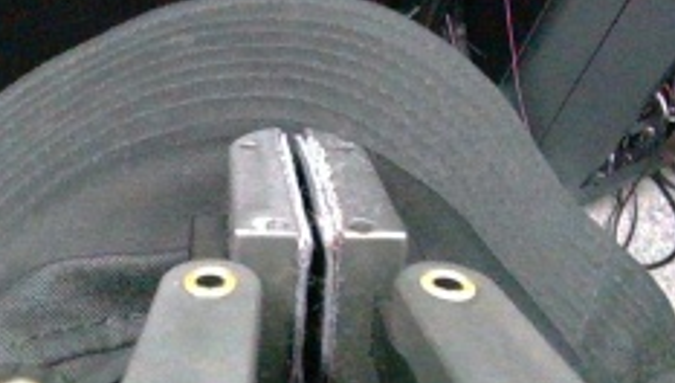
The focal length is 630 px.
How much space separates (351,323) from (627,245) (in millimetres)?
1536

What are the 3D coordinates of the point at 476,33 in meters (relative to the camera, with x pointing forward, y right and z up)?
(1.452, 0.304, 0.355)

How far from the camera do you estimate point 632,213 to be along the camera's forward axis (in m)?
1.55

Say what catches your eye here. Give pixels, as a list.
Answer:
- hat (195, 76)

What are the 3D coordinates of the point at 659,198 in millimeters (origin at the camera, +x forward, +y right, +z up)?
(1597, 725, -10)

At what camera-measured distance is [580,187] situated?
1.43m

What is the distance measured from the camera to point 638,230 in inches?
60.06

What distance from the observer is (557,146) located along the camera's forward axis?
1.43 m

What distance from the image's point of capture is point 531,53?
137.8cm

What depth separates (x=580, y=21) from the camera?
4.155ft

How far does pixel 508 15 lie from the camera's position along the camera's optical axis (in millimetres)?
1369

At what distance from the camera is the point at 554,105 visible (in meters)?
1.39

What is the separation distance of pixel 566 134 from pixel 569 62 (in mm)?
157
